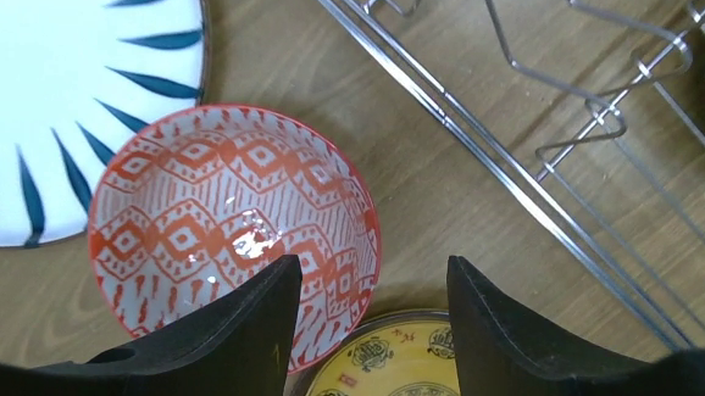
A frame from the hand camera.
Prompt: Exercise: find the lateral displacement from the fingertips to the blue-striped white plate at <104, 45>. Answer in m.
Response: left by 0.129

Prompt: What's the approach-axis offset to the blue-striped white plate from the fingertips (m)? Leave out the unit.
Response: 0.119

Prompt: Gripper pointing at the red-patterned bowl at <221, 189> with under 0.05 meters of offset from its axis? Return a boolean.
Response: False

